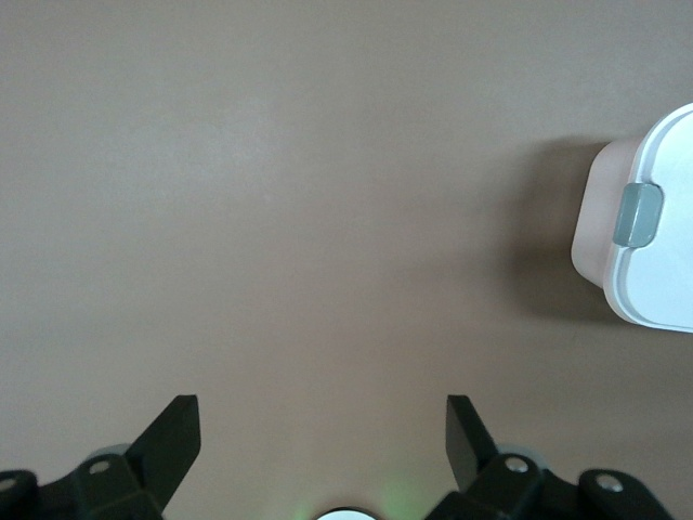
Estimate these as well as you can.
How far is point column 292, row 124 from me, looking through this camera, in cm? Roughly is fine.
56 centimeters, roughly.
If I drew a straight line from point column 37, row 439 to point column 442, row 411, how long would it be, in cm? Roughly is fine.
About 65 centimeters, straight-line.
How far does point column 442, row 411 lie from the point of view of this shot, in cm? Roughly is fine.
Looks like 64 centimeters.
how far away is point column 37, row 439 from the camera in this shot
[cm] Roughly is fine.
That's 68 centimeters.
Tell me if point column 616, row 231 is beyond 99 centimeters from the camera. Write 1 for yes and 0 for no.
0
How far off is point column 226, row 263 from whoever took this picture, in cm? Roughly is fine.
Close to 60 centimeters.
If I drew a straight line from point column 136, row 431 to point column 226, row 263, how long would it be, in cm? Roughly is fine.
Around 32 centimeters, point to point.
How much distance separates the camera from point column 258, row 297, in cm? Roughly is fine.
61 centimeters, roughly.
